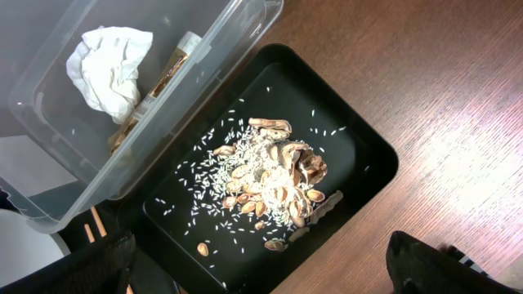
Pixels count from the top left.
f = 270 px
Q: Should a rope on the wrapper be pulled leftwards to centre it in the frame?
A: No
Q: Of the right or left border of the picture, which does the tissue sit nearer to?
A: Left
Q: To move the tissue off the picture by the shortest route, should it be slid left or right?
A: Left
